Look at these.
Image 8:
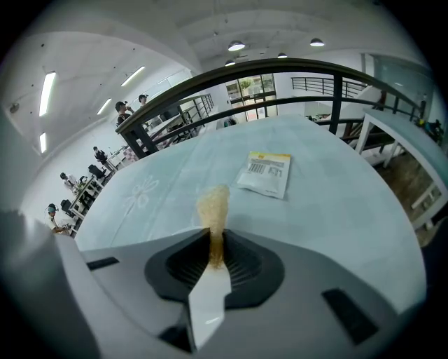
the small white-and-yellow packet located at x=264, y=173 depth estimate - 18.8 cm
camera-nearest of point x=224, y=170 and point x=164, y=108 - point x=224, y=170
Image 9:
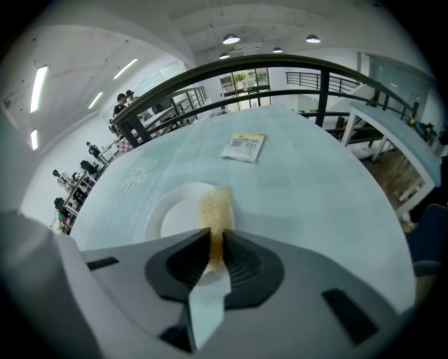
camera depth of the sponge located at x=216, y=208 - 10.3 cm
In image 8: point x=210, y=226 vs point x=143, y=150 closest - point x=210, y=226
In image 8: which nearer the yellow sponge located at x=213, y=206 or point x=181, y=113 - the yellow sponge located at x=213, y=206
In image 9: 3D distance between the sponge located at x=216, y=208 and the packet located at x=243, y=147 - 18.1 cm
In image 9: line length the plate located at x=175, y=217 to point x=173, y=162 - 17.5 cm
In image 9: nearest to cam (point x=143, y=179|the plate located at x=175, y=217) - the plate located at x=175, y=217
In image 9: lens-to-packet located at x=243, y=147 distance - 23.9 cm
